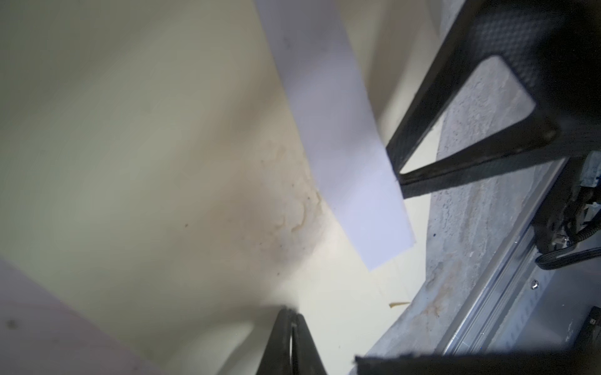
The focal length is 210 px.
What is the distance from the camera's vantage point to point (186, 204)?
6.9 centimetres

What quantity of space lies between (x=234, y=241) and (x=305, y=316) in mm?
54

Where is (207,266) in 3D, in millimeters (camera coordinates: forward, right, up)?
(77, -30, -23)

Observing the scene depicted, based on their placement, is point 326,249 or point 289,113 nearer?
point 289,113

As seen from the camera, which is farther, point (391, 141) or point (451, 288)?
point (451, 288)

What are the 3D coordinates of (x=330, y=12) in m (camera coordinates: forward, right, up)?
(0.076, 0.015, 0.064)

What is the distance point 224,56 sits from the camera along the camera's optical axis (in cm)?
6.4

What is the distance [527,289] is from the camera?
23.0 centimetres

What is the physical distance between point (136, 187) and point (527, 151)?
130mm

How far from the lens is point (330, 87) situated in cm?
8.3

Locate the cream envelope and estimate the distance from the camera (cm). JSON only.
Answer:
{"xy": [146, 146], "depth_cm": 6.0}

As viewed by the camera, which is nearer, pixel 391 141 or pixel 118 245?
pixel 118 245

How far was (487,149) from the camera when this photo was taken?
8.1 cm

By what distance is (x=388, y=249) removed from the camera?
0.12 metres

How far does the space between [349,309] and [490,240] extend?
15.6 centimetres

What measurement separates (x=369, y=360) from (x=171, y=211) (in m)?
0.07

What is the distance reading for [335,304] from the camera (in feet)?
0.36

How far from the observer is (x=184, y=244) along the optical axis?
0.07 metres

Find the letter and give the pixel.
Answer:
(341, 130)
